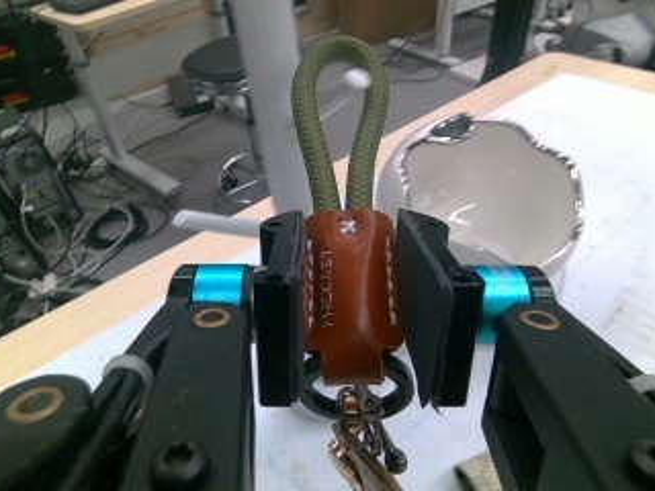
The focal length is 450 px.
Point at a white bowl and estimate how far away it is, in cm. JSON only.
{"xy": [471, 172], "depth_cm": 34.3}
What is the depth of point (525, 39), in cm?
136.5
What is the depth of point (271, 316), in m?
0.081
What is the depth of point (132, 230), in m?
1.445
